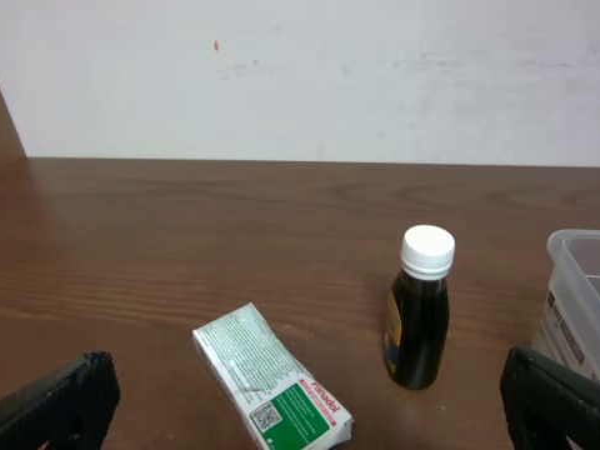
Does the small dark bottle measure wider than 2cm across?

Yes

